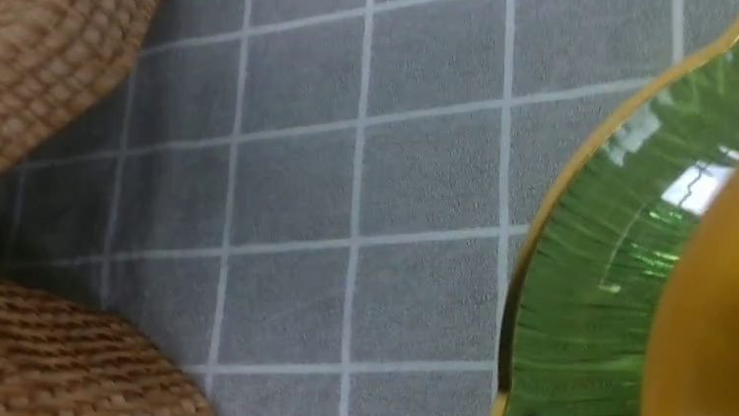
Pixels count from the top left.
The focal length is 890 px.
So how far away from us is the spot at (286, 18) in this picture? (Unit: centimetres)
32.4 cm
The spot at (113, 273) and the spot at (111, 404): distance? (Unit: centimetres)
9.1 cm
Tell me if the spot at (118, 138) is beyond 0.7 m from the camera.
no
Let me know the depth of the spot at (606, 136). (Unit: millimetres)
211 mm
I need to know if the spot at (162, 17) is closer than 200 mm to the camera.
no
